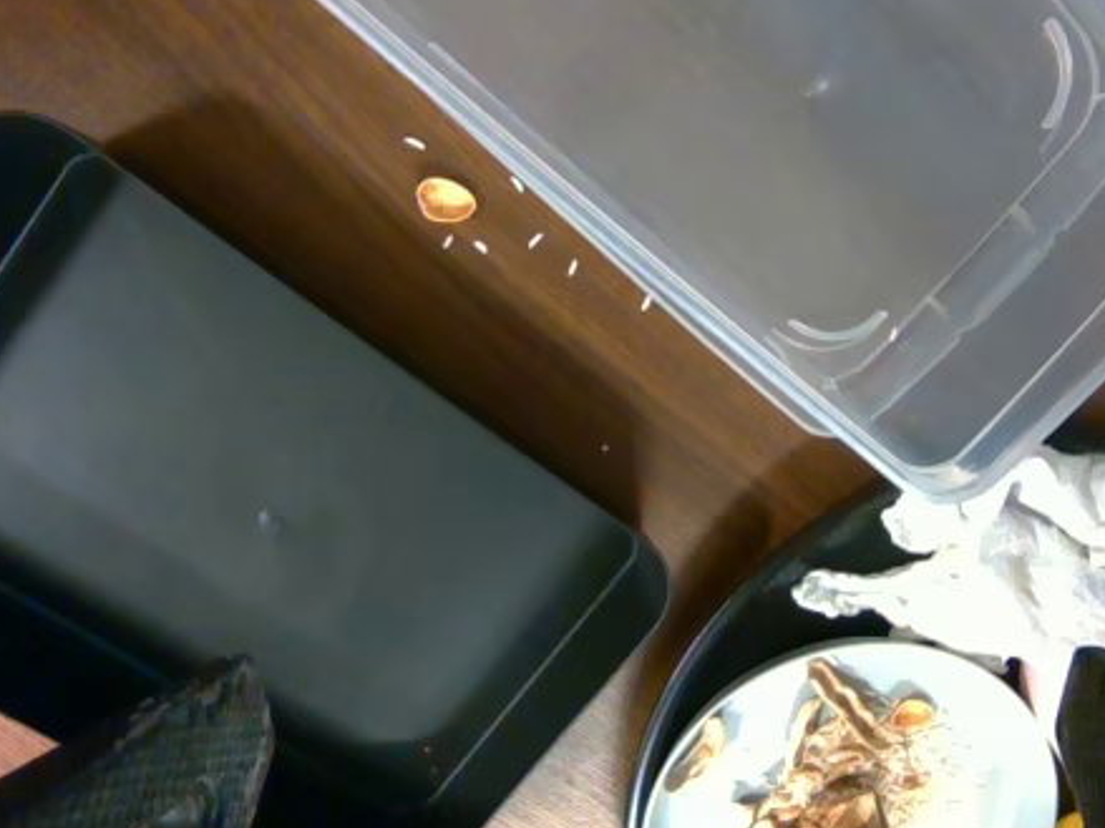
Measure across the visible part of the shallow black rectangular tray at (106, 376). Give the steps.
Physical size: about 18.0 cm
Edge pixels: (51, 734), (341, 329)
Size in pixels = sqrt((341 - 51)^2 + (734 - 329)^2) = 498 px
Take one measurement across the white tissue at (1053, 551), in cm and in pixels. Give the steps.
Physical size: about 8.2 cm
Edge pixels: (1053, 451), (1053, 658)
Size in pixels = 658 - 451 = 207 px
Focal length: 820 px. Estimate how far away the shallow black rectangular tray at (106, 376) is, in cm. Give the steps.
Distance = focal length * physical size / size in pixels = 820 * 18.0 / 498 = 29.6 cm
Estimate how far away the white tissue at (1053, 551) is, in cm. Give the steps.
Distance = focal length * physical size / size in pixels = 820 * 8.2 / 207 = 32.5 cm
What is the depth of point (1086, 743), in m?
0.090
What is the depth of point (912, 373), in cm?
32.1
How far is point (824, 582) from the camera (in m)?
0.332
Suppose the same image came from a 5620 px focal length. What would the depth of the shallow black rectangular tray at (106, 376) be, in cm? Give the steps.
Distance = focal length * physical size / size in pixels = 5620 * 18.0 / 498 = 203.1 cm
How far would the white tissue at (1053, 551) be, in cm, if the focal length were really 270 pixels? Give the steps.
Distance = focal length * physical size / size in pixels = 270 * 8.2 / 207 = 10.7 cm
